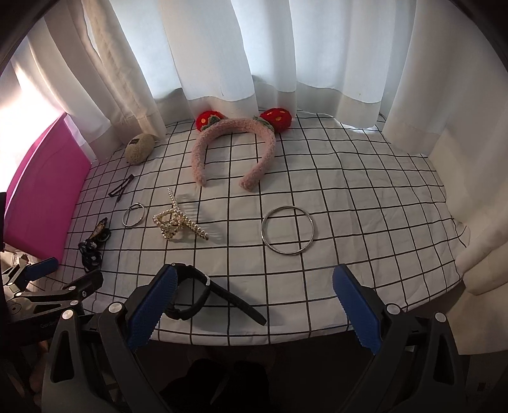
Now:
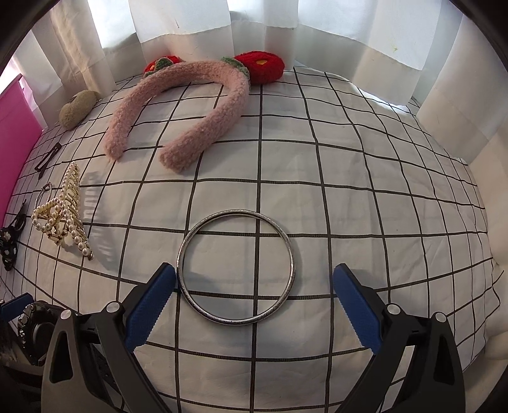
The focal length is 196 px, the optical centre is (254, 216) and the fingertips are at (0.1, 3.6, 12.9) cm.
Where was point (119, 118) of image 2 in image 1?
[199, 160]
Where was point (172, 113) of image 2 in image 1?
[230, 156]
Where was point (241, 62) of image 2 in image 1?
[267, 120]
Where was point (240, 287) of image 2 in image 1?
[292, 238]
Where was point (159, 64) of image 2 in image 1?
[211, 121]
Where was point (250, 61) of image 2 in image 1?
[272, 119]
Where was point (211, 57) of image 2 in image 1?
[246, 116]
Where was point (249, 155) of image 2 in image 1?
[284, 179]
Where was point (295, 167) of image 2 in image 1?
[307, 182]
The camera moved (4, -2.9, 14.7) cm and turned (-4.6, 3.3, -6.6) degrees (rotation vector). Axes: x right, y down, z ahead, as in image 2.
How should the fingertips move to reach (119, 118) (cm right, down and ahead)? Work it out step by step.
Same point in image 1: (199, 160)
Lens distortion: too large to triangulate
Estimated depth ≈ 14.3 cm
Right of the camera ≈ -13.6 cm
Down from the camera ≈ -9.7 cm
Offset = (right, down, depth) - fingertips = (-13.6, -9.7, 14.3) - (0.1, 3.6, 12.9) = (-13.7, -13.3, 1.4) cm
Between the fingers? no
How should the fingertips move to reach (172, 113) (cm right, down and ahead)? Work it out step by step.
Same point in image 1: (230, 156)
Lens distortion: too large to triangulate
Estimated depth ≈ 17.4 cm
Right of the camera ≈ -8.7 cm
Down from the camera ≈ -10.9 cm
Offset = (right, down, depth) - fingertips = (-8.7, -10.9, 17.4) - (0.1, 3.6, 12.9) = (-8.8, -14.5, 4.5) cm
Between the fingers? no
